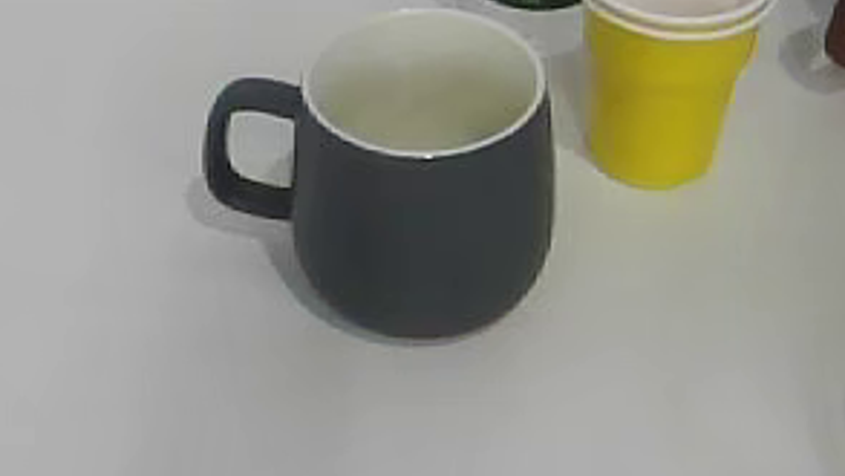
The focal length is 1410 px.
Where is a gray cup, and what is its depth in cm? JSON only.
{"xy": [425, 174], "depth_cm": 42.4}
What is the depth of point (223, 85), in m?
0.585
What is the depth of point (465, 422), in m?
0.460
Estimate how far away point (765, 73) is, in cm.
59.5
